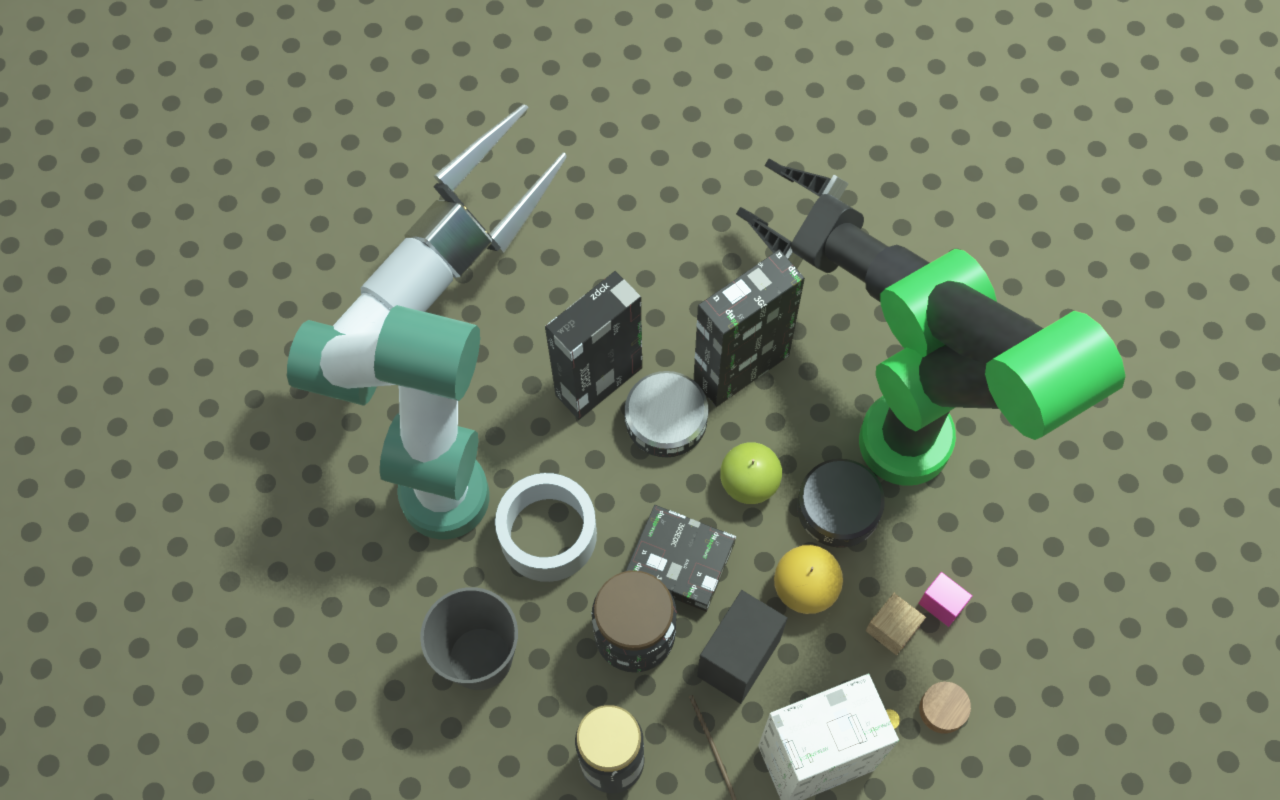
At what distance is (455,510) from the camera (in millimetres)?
1543

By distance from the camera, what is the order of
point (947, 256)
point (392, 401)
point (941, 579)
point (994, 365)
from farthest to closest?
point (392, 401) > point (941, 579) > point (947, 256) > point (994, 365)

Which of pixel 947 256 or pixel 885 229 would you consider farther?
pixel 885 229

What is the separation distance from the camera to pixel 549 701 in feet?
4.942

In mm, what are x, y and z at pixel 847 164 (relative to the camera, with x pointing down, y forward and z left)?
(-262, 1729, -230)

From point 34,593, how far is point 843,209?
885 millimetres

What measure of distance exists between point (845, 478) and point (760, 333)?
171 mm

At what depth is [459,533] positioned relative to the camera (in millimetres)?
1557

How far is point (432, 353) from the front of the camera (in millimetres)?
1331

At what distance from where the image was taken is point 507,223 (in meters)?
1.602

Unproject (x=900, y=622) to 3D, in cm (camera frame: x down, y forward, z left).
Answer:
(21.3, 149.4, -25.0)

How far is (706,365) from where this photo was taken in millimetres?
1557

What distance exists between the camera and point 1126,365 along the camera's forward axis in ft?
5.363

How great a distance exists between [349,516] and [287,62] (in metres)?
0.557

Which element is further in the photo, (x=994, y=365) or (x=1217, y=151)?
(x=1217, y=151)

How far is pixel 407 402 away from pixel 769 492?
0.382 meters

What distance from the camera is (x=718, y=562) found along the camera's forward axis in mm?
1531
